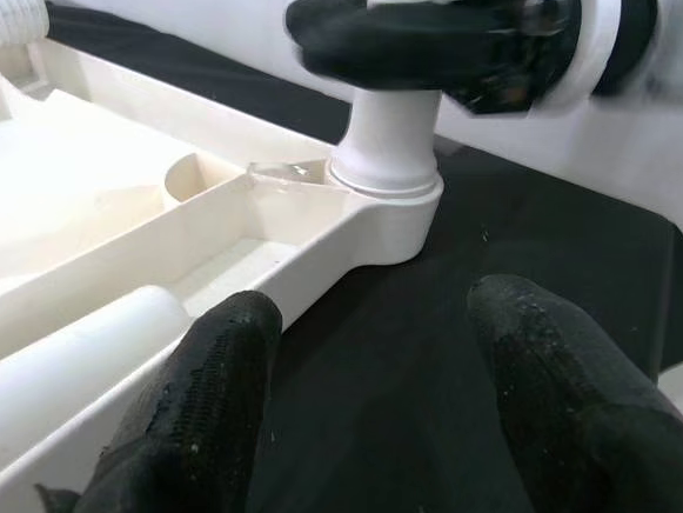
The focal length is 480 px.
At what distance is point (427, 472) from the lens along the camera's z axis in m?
0.16

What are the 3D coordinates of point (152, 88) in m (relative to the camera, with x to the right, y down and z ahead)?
(-0.121, -0.107, 0.305)

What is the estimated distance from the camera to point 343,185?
220 mm

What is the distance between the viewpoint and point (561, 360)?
2.67 inches

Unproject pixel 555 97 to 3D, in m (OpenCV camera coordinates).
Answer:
(0.085, -0.063, 0.188)

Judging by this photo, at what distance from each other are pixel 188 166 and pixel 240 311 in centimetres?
16.1

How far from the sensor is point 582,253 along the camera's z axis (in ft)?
0.93

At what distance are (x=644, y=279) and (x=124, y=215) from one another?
28.0 cm

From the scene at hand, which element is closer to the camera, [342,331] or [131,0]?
[342,331]

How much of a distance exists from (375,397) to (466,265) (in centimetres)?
10.4

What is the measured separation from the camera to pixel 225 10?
1.537 ft

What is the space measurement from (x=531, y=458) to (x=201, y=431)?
0.160 ft

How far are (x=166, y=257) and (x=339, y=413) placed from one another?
0.09m

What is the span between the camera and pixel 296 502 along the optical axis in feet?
0.48

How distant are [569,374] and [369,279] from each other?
172 millimetres

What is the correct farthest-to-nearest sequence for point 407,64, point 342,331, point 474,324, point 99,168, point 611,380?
point 99,168
point 342,331
point 407,64
point 474,324
point 611,380

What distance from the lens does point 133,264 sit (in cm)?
18.1

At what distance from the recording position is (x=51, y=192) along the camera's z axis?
240 mm

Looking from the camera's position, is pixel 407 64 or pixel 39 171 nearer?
pixel 407 64

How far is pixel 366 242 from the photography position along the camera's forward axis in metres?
0.23

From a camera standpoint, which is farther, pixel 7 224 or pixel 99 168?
pixel 99 168

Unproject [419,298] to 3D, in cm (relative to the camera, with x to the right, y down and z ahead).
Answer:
(3.7, 2.0, 23.1)

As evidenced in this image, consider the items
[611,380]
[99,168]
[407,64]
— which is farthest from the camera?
[99,168]
